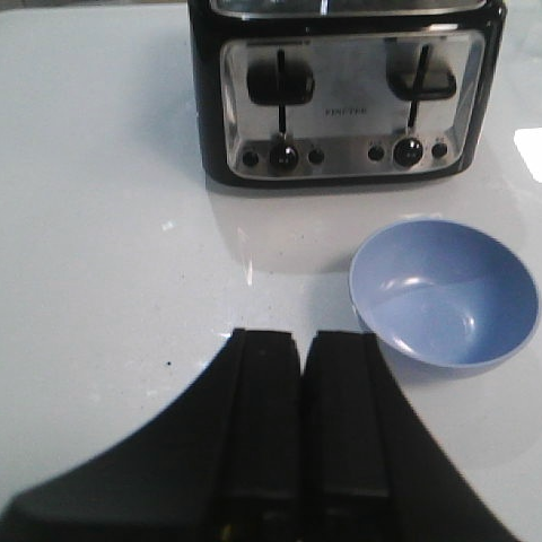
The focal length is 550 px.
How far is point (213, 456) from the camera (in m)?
0.075
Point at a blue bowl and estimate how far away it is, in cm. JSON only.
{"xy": [440, 290], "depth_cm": 45.4}
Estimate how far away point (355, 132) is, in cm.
49.9
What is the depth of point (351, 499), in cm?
7.2
